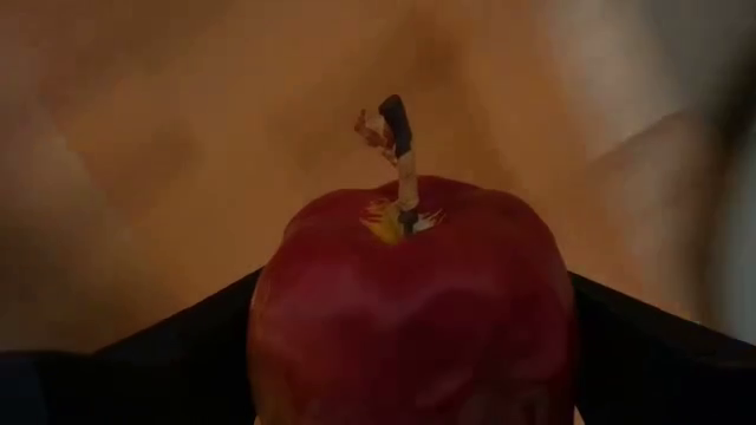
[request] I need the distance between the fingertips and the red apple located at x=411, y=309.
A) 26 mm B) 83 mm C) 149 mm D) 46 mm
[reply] D
